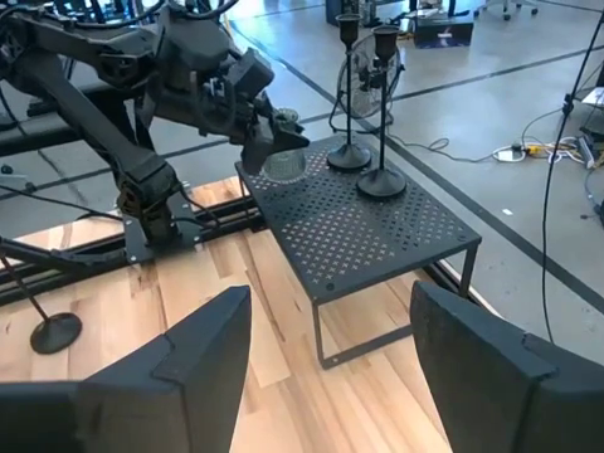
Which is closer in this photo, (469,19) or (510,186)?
(510,186)

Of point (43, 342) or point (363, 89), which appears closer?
point (43, 342)

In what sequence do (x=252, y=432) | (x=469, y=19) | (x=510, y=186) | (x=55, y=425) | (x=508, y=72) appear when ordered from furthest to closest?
(x=469, y=19)
(x=508, y=72)
(x=510, y=186)
(x=252, y=432)
(x=55, y=425)

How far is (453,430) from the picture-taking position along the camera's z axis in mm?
84

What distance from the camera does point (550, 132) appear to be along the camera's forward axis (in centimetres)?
260.0

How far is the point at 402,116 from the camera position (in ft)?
9.744

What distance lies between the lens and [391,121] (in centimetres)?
291.6

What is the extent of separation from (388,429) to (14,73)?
2.244 feet

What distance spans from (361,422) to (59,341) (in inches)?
16.87

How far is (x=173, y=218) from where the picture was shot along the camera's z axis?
0.699 metres

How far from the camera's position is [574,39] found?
3.894 metres

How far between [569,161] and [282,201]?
7.794ft

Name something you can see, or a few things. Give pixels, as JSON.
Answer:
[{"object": "black mesh box", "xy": [357, 227]}]

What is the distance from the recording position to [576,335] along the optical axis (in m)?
1.465

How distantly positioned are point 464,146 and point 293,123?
89.92 inches

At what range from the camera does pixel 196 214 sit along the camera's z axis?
755 mm

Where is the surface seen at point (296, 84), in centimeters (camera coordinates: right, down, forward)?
(-5.0, -121.5, 350.8)

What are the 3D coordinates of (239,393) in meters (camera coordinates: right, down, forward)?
(-0.014, 0.037, 0.091)
